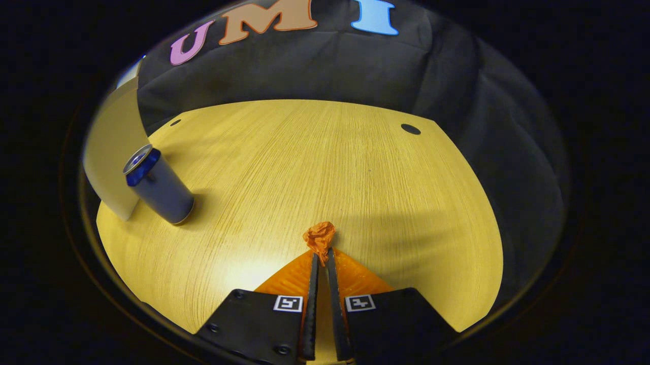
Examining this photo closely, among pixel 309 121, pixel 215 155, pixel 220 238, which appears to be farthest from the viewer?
pixel 309 121

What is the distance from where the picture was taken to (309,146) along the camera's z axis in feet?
0.92

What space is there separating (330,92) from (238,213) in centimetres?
56.8

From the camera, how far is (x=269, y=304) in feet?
0.21

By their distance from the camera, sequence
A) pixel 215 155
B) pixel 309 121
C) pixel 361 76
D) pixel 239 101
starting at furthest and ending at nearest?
pixel 239 101 → pixel 361 76 → pixel 309 121 → pixel 215 155

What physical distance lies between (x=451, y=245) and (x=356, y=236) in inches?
5.67

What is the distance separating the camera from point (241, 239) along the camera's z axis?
0.16 m

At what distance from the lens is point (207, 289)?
0.12 meters

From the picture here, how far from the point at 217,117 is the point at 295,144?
0.35 meters

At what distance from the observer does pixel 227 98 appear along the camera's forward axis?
1.670ft

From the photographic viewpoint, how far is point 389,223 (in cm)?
18.8

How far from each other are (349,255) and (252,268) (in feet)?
0.33

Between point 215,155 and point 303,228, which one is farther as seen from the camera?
point 215,155

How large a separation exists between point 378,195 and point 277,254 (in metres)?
0.15

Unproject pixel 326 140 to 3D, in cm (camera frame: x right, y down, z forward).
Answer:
(1.7, -12.5, 29.7)

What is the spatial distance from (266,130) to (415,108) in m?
0.58

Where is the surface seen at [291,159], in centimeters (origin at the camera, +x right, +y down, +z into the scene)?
(-4.2, -7.1, 25.8)

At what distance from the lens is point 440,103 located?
1.432ft

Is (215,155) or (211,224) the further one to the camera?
(215,155)

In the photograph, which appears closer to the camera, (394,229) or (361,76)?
(394,229)

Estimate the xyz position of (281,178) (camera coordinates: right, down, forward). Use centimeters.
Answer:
(-5.2, -3.2, 23.0)

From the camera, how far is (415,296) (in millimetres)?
61

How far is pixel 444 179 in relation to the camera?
0.805 ft
